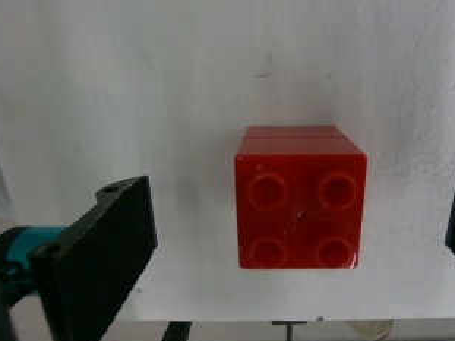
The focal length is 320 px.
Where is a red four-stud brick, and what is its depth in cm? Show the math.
Location: (300, 207)
Edges: (236, 197), (363, 197)
Span in the image = 363 − 236 = 127 px
Actual span ≈ 3.2 cm
Distance from the camera = focal length × actual span / span in the image = 320 × 3.2 / 127 = 8.1 cm
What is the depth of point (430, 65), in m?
0.109
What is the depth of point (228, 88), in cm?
11.0
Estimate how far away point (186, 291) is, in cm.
13.5
